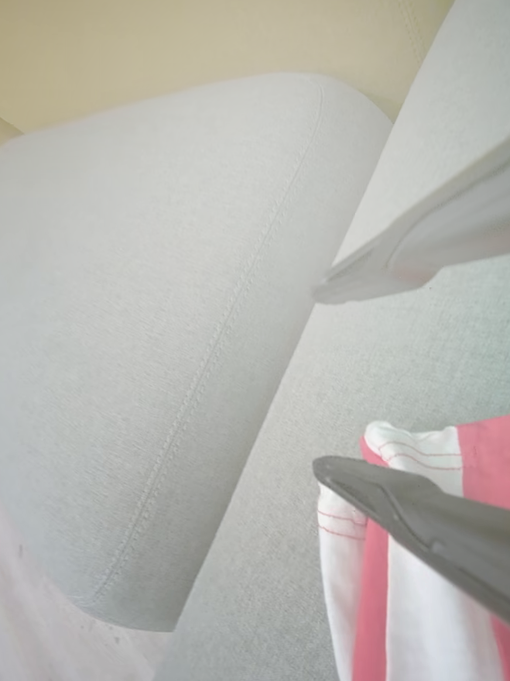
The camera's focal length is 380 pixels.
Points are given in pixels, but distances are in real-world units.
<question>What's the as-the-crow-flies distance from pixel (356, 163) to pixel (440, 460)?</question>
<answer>About 303 mm.</answer>
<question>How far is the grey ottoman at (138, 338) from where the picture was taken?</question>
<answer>About 343 mm.</answer>
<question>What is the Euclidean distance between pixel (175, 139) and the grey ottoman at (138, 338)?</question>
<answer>About 221 mm.</answer>
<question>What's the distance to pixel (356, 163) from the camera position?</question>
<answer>About 357 mm.</answer>
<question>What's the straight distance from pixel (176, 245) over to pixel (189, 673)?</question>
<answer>About 310 mm.</answer>
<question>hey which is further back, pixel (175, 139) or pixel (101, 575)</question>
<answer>Pixel (175, 139).</answer>
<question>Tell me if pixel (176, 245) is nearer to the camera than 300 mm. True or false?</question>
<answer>False.</answer>
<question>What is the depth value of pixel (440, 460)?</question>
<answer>About 136 mm.</answer>
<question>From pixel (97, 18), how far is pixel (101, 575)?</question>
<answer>About 636 mm.</answer>
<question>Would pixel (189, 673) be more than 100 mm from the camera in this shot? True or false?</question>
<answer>True.</answer>
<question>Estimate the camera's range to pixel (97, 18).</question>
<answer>About 525 mm.</answer>
